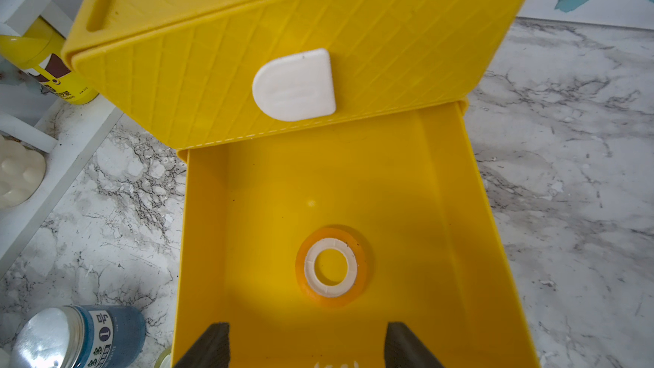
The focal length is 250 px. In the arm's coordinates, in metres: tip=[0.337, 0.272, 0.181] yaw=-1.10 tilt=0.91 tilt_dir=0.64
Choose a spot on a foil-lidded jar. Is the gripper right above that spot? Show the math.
Foil-lidded jar: pixel (74, 343)
Where the gripper would land: (335, 327)
Error right in the image ≈ -0.218 m
Error up in the image ≈ -0.014 m
Image right, in the arm's axes = (cos(yaw), sin(yaw)) = (cos(-1.10), sin(-1.10)) = (0.454, -0.891)
Image up, in the arm's axes = (-sin(yaw), cos(yaw)) = (0.891, 0.454)
Move = error right · image right + error up · image up = -0.218 · (0.454, -0.891) + (-0.014) · (0.891, 0.454) = (-0.111, 0.188) m
Target = tip + move = (0.337, 0.272) + (-0.111, 0.188) = (0.226, 0.460) m
Distance to move = √((-0.111)² + 0.188²) = 0.218 m
Lined up (within 0.02 m)? 0.218 ≥ 0.02, so no
